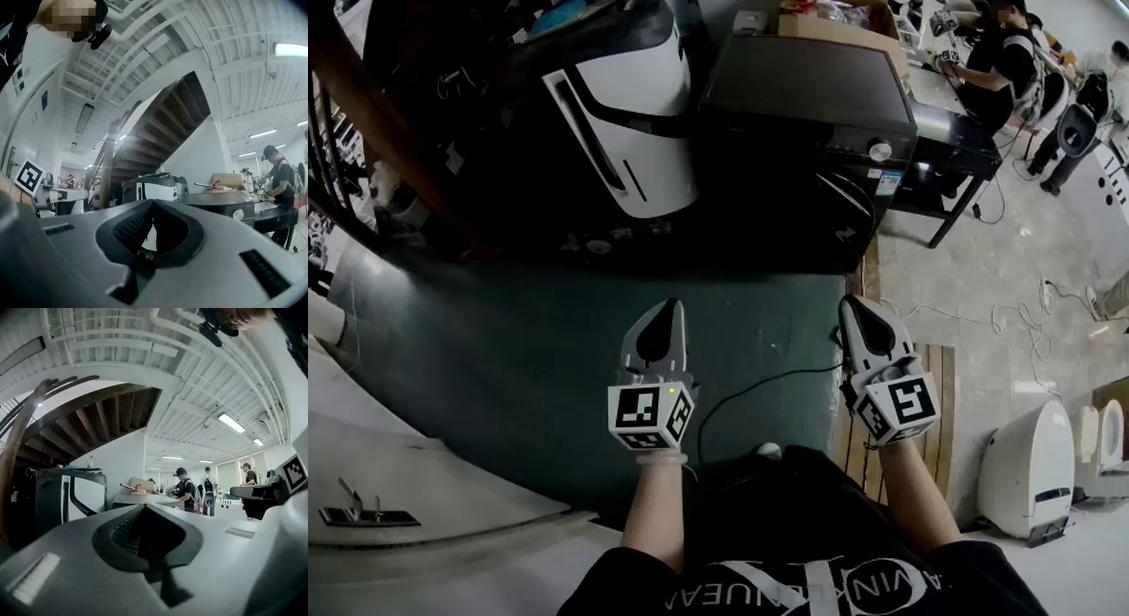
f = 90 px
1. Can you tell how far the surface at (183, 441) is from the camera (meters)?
3.64
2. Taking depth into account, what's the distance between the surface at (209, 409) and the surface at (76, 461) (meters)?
3.41
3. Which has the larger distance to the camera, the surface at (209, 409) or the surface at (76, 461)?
surface at (209, 409)
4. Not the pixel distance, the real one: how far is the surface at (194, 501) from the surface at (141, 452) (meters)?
1.72
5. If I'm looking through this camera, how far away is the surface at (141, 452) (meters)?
2.38
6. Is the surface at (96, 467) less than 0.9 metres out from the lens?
No.
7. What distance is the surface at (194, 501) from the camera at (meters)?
1.80
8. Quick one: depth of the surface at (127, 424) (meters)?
1.93
